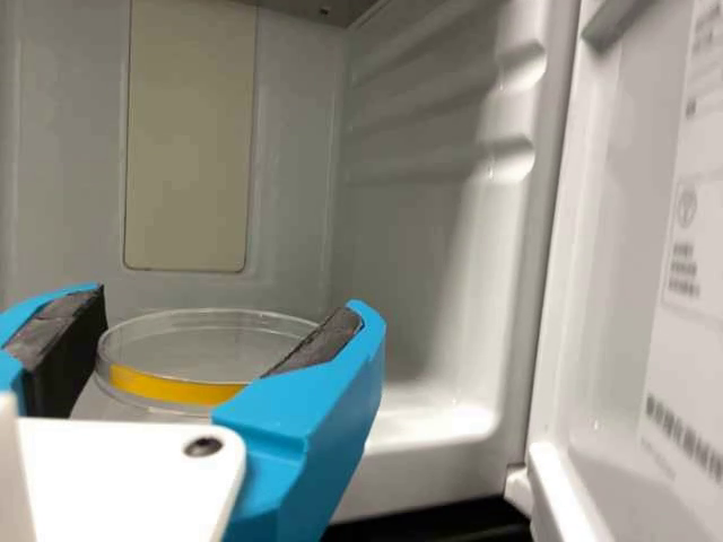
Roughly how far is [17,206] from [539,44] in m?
0.386

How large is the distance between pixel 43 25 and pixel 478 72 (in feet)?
1.079

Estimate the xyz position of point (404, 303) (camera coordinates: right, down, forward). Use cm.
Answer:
(3.0, 2.3, 34.7)

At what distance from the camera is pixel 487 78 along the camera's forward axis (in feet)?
0.879

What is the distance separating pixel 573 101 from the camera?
199 millimetres

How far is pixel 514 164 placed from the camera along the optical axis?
24.7 cm

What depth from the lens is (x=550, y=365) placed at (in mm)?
209

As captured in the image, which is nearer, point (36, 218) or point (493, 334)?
point (493, 334)

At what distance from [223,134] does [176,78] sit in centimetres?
5.5

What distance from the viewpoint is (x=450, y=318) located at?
11.49 inches

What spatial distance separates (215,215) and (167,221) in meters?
0.039

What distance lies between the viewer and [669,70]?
0.434ft

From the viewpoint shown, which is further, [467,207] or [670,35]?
[467,207]

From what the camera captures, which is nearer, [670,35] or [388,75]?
[670,35]

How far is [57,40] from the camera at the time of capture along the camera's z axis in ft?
1.266

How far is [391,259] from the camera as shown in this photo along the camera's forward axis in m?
0.371

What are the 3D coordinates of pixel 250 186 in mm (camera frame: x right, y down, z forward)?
(-97, -72, 448)

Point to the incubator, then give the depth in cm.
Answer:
[424, 226], 32.7 cm
